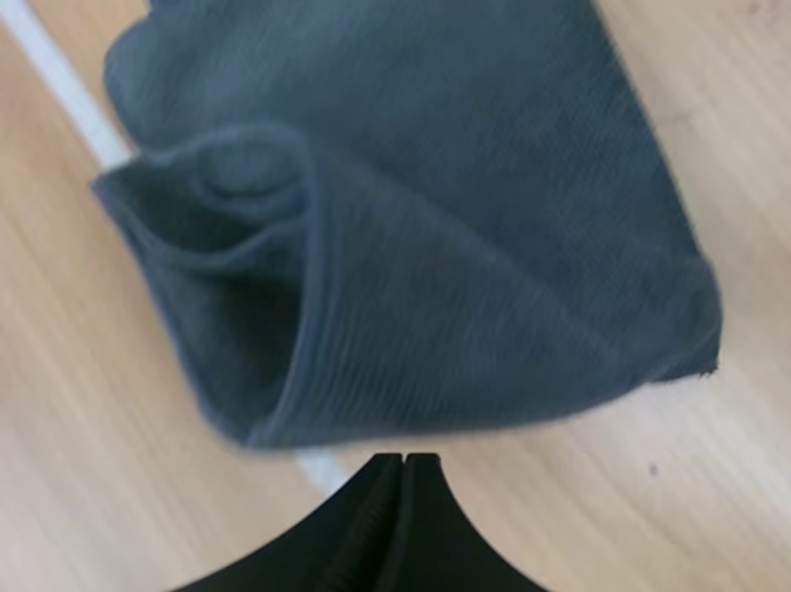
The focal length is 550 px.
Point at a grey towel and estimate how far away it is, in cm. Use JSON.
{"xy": [399, 213], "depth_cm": 13.4}
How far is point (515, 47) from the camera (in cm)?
18.3
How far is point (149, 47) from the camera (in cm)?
19.6
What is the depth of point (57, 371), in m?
0.222
